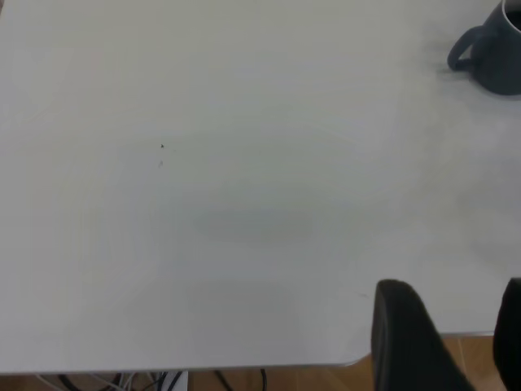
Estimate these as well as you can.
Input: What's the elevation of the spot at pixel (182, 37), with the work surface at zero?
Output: 0.0 cm
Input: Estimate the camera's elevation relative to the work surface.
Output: 46.3 cm
